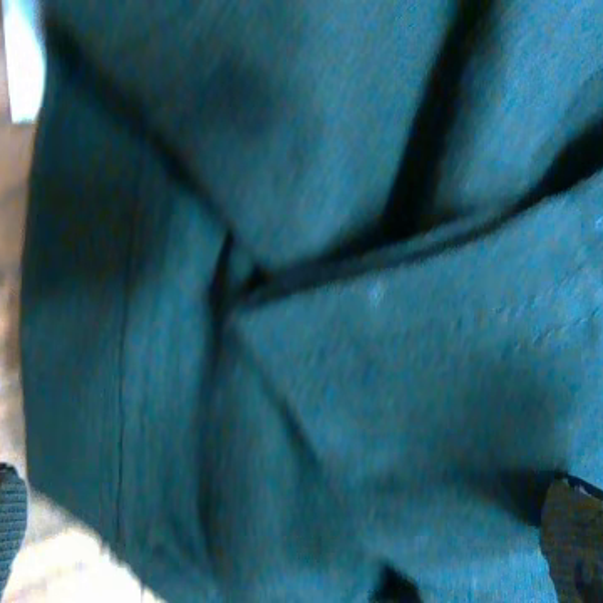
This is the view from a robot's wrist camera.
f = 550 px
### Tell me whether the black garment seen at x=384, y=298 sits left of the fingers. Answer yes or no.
no

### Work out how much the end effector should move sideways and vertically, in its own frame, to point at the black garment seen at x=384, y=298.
1.9 cm right; 2.7 cm up

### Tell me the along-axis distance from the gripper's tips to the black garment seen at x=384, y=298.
about 2.4 cm

